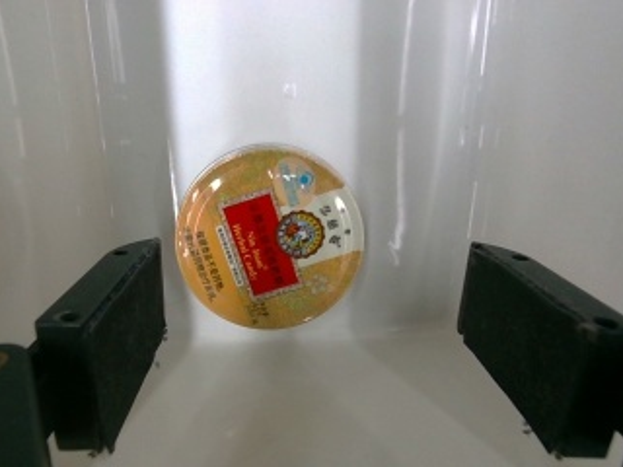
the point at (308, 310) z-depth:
17.1 cm.
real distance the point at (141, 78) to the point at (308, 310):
11.4 cm.
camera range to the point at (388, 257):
19.3 cm.
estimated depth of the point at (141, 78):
16.1 cm.
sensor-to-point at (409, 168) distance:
18.2 cm.
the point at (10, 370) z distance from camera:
5.6 cm.
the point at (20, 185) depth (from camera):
16.9 cm.
